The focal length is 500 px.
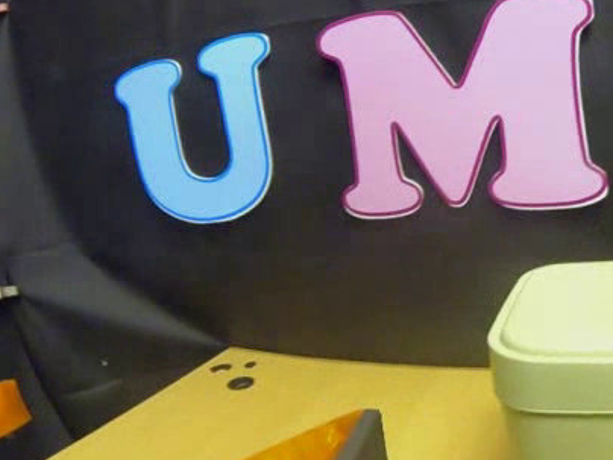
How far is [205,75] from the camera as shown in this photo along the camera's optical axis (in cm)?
71.0

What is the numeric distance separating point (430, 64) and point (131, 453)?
2.524ft

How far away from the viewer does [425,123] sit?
0.580 meters

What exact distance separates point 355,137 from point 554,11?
31.0 cm

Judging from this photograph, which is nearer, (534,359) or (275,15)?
(534,359)

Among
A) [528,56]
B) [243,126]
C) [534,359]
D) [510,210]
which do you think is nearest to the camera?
[534,359]

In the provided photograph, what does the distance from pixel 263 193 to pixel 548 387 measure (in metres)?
0.555

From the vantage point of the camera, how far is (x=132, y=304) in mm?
1011

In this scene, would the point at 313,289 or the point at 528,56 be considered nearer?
the point at 528,56

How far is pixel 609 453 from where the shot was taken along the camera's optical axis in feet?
0.785

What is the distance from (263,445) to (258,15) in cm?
67.9

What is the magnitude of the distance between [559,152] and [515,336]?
0.330 meters

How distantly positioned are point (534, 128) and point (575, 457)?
420 millimetres

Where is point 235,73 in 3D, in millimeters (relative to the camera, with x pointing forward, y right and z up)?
(681, -117, 249)

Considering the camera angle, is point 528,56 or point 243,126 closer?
point 528,56

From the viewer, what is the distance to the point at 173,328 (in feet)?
3.343

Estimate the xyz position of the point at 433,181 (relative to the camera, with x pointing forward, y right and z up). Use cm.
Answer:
(60.5, 16.1, 7.1)

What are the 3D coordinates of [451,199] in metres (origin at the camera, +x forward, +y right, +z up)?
(0.603, 0.184, 0.044)

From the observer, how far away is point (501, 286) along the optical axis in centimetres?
62.0

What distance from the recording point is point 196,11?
685 mm

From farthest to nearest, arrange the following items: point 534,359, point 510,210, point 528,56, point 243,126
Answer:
point 243,126, point 510,210, point 528,56, point 534,359

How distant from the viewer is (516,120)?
1.711ft

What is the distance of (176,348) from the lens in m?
1.028
